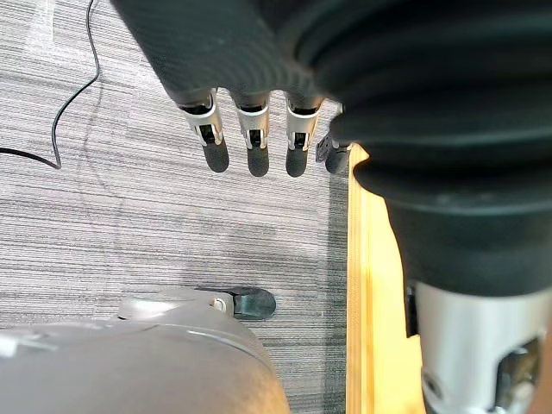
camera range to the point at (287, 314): 587 millimeters
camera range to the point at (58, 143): 536 millimeters
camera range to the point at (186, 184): 589 millimeters
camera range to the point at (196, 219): 579 millimeters
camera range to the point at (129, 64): 613 millimeters
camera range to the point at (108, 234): 527 millimeters
